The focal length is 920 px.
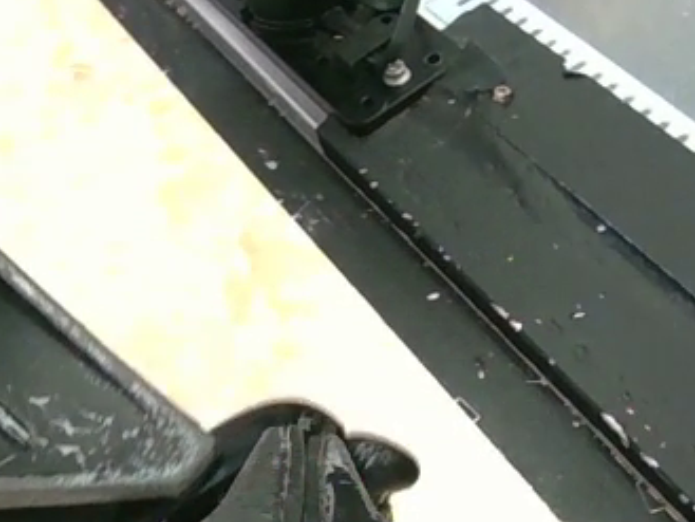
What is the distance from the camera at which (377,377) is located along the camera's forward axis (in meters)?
0.382

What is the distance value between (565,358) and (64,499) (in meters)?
0.248

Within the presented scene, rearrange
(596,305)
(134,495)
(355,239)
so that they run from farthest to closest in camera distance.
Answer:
(355,239)
(596,305)
(134,495)

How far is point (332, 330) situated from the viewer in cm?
39.9

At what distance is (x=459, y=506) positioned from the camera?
0.344m

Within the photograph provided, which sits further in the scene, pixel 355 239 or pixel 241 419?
pixel 355 239

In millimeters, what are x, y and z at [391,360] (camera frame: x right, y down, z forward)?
(18, 43, 385)

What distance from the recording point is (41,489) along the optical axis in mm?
167

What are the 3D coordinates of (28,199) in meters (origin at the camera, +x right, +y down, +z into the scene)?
(-0.168, -0.032, 0.475)

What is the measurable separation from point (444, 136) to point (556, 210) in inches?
2.69

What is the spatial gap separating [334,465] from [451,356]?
266 mm

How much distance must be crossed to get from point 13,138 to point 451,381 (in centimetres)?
28.5

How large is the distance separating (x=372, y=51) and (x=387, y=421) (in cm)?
19.5

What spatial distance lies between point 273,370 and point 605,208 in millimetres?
160

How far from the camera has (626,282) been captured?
387 millimetres

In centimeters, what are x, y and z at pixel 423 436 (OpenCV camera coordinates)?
(3.0, 7.1, 36.3)

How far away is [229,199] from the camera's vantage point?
0.452 metres

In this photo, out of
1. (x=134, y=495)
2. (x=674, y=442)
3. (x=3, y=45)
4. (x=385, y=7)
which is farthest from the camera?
(x=3, y=45)

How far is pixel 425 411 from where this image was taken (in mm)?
370

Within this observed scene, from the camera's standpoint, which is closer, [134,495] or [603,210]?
[134,495]

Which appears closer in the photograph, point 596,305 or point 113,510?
point 113,510

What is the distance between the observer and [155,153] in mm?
478

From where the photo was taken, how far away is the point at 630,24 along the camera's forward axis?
1.533 ft
